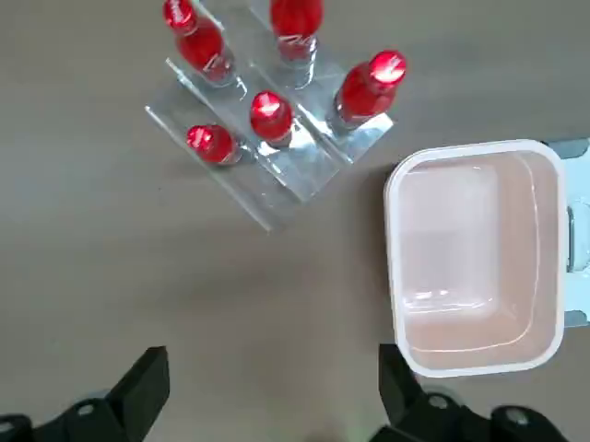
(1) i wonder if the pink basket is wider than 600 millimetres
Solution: No
